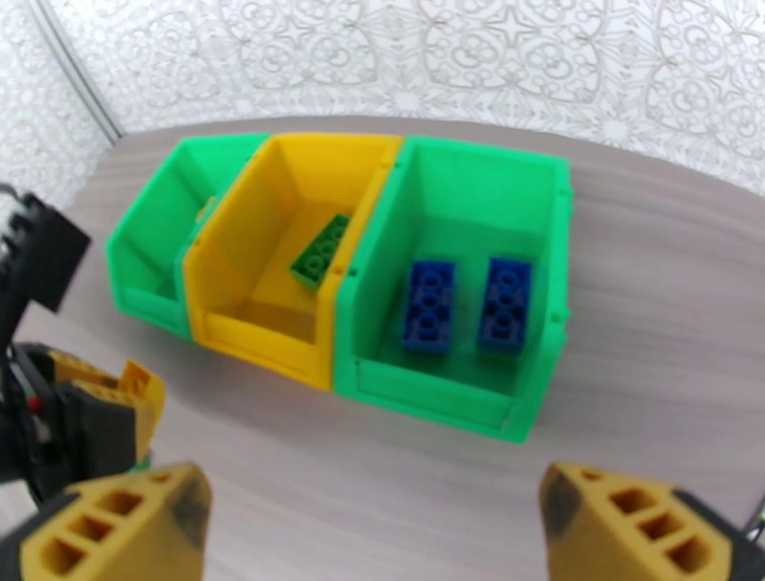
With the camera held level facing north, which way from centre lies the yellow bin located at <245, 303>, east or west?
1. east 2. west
2
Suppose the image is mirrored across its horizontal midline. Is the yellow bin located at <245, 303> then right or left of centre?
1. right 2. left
2
